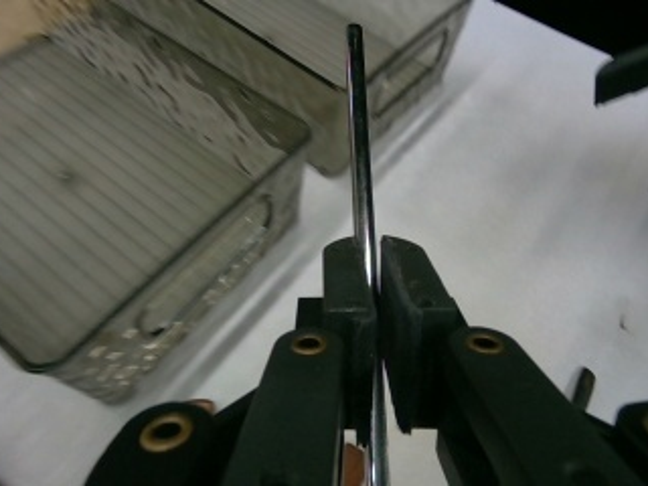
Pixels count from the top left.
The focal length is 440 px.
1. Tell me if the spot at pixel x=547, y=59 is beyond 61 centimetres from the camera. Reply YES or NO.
NO
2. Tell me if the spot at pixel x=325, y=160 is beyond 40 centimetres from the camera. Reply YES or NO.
NO
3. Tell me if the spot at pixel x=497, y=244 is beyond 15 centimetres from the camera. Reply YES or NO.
YES
